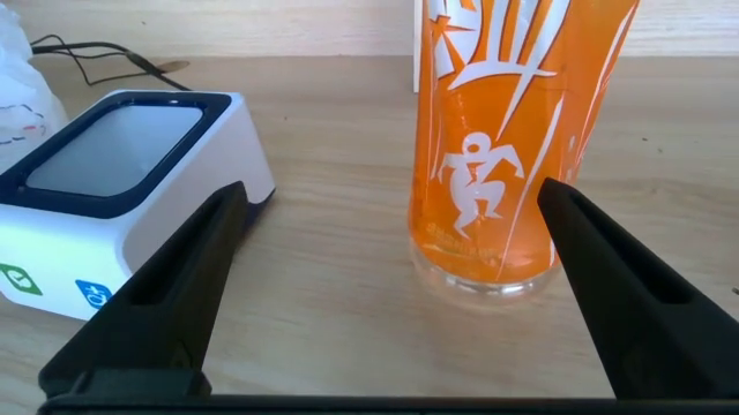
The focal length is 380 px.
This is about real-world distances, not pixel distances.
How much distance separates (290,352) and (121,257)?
3.05 inches

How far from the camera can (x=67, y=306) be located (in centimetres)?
17.3

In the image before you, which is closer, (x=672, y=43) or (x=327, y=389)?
(x=327, y=389)

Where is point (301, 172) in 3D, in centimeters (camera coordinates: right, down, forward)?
(-4.9, -2.7, 27.4)

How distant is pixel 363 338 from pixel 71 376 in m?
0.12

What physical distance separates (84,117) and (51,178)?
0.05 metres

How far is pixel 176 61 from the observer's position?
1.739 ft

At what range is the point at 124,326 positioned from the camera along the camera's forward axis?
0.229 ft

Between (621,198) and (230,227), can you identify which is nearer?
(230,227)

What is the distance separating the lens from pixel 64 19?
54.8 centimetres

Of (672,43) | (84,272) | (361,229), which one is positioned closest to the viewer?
(84,272)

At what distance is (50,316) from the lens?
188mm

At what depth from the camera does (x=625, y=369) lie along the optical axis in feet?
0.27

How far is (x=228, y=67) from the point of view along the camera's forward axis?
48.5 centimetres

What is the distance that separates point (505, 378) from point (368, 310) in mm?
64

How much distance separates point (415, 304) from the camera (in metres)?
0.18

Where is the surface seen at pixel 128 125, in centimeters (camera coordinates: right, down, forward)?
(-13.4, -4.8, 20.9)

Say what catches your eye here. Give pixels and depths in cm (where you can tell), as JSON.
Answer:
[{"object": "orange drink bottle", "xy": [507, 137]}, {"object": "white scanner box", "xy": [116, 197], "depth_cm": 15.5}]
